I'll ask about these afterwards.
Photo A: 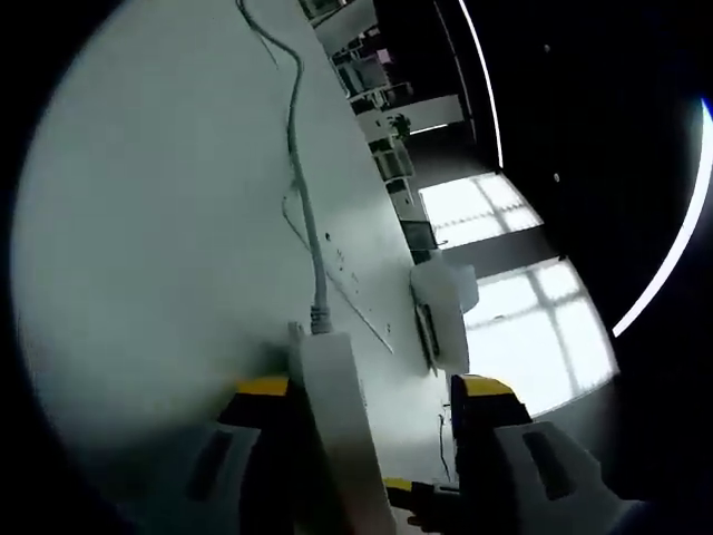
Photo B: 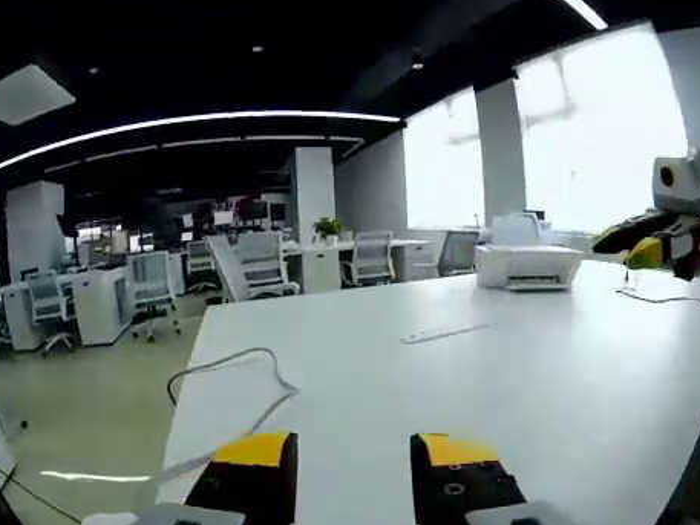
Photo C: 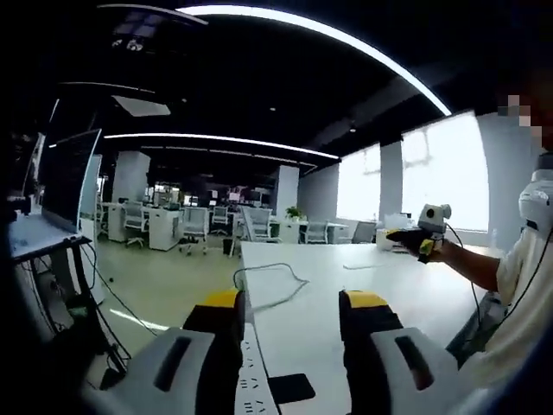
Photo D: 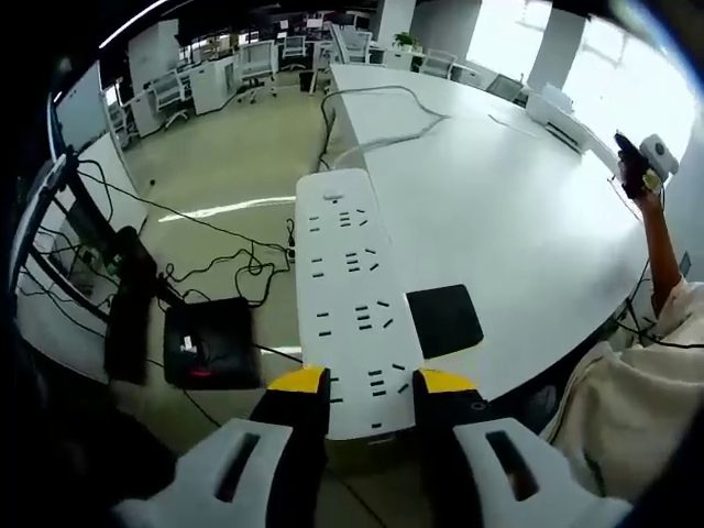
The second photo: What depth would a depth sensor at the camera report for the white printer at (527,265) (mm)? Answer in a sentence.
The photo places the white printer at (527,265) at a depth of 1098 millimeters.
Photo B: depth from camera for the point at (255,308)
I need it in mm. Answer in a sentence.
In camera coordinates, the point at (255,308) has a depth of 1028 millimeters.
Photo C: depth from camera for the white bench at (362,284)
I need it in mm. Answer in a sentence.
Relative to the camera, the white bench at (362,284) sits at a depth of 570 millimeters.
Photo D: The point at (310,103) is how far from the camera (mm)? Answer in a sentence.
From where the picture was taken, the point at (310,103) is about 2294 millimeters away.
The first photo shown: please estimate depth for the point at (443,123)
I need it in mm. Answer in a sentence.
The point at (443,123) has a depth from the camera of 4595 millimeters.
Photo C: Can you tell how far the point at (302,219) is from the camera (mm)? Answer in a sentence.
In camera coordinates, the point at (302,219) has a depth of 4196 millimeters.
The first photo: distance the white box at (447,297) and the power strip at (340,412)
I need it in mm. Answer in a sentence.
The real-world distance between the white box at (447,297) and the power strip at (340,412) is approximately 723 millimeters.
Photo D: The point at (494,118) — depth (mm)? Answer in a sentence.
The point at (494,118) has a depth from the camera of 537 millimeters.
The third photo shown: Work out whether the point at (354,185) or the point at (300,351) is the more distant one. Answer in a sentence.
Between the point at (354,185) and the point at (300,351), the one lying at greater depth is the point at (354,185).
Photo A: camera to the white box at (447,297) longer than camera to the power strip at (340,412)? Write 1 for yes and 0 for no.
1
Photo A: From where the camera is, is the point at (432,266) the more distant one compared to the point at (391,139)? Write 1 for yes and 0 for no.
0
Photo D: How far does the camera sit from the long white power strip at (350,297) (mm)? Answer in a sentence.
The long white power strip at (350,297) is at a depth of 150 millimeters.
